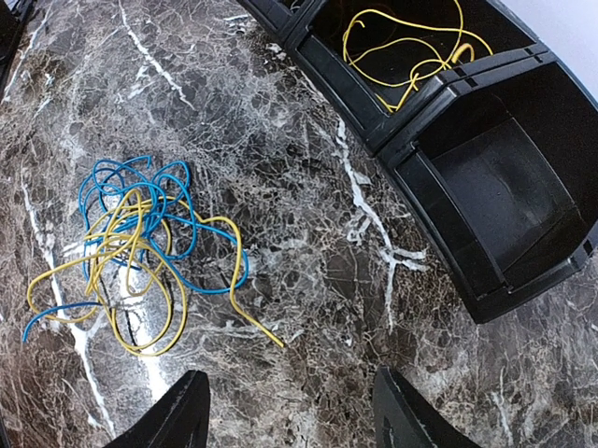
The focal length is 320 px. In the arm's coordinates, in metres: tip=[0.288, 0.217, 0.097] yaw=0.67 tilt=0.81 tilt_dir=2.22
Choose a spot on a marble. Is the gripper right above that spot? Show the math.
Marble: pixel (171, 79)
Spot straight below the gripper: (289, 366)
Offset right in the image ≈ -0.106 m
Offset up in the image ≈ 0.230 m
Image right, in the arm's axes = (cos(yaw), sin(yaw)) = (cos(0.67), sin(0.67)) = (0.784, 0.621)
Image up, in the arm's axes = (-sin(yaw), cos(yaw)) = (-0.621, 0.784)
Move = offset right × image right + offset up × image up = -0.106 × (0.784, 0.621) + 0.230 × (-0.621, 0.784) = (-0.226, 0.114) m
Target = tip + move = (0.288, 0.217) + (-0.226, 0.114) = (0.062, 0.331) m
Length of the move = √((-0.226)² + 0.114²) = 0.253 m
Lined up (within 0.02 m)? 0.253 ≥ 0.02, so no
